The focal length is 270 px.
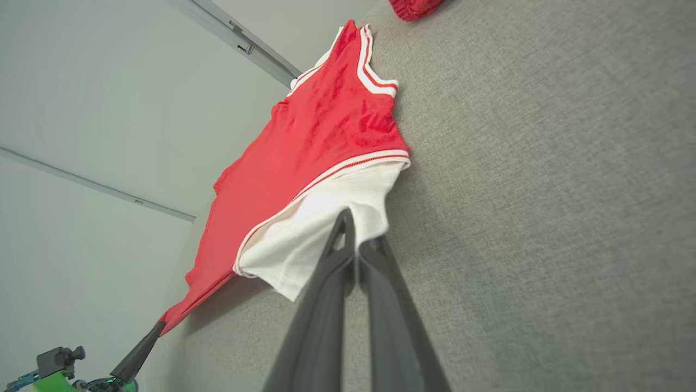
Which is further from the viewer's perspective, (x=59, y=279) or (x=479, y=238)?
(x=59, y=279)

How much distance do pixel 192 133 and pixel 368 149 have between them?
0.880m

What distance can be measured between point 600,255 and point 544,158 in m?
0.047

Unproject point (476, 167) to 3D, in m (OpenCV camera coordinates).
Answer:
(0.071, -0.015, 0.146)

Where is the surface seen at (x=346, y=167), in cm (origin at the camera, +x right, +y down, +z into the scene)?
(-0.1, -1.9, 18.0)

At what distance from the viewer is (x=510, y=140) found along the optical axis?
137 mm

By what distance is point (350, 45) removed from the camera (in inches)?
11.74

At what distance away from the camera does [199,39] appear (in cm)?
65.1

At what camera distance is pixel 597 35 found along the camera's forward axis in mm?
121

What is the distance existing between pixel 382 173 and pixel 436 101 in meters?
0.064

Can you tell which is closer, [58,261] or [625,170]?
[625,170]

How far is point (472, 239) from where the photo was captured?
0.454 feet

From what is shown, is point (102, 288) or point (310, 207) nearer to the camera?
point (310, 207)

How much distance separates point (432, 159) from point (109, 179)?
1333 mm

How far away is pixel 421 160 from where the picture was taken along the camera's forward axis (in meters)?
0.174

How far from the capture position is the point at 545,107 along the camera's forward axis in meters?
0.130

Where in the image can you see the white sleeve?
(320, 229)

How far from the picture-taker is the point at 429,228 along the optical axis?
0.515 feet
